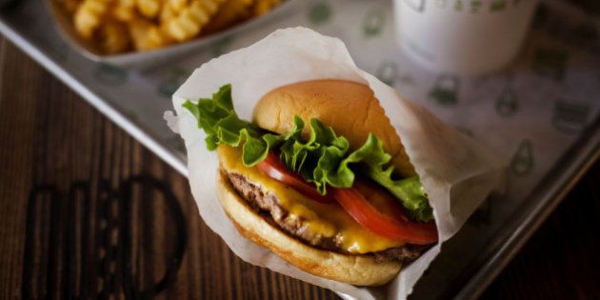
| which bigger the beef patty vs the cheeseburger | The cheeseburger |
| the burger bottom bun at pixel [300, 250] long side | 9 cm |
| est. distance the burger bottom bun at pixel [300, 250] to the melted cheese slice at pixel [313, 209] | 2 cm |
| estimated width of the cheeseburger | 9 cm |
